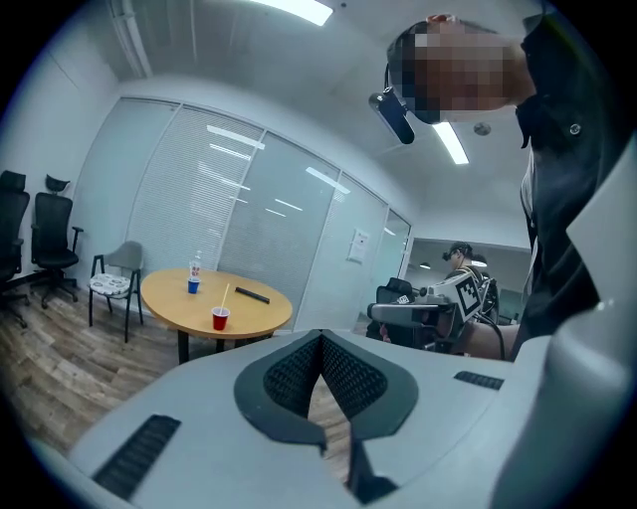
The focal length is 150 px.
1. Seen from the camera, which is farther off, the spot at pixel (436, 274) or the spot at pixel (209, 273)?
The spot at pixel (436, 274).
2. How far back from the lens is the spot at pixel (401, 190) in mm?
2615mm.
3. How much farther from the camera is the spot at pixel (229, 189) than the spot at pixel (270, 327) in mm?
676mm.
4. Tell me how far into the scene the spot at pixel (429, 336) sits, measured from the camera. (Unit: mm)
193mm.
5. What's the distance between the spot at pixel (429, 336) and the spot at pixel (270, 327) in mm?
679mm.
